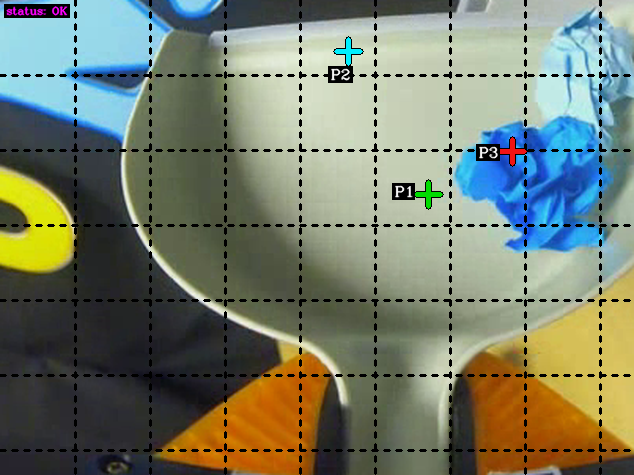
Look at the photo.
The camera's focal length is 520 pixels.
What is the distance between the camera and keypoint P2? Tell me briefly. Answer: Roughly 18.1 centimeters.
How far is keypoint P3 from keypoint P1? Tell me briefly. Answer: Close to 3.3 centimeters.
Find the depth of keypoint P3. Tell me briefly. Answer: It's about 14.9 centimeters away.
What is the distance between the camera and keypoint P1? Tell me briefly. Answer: 16.8 centimeters or so.
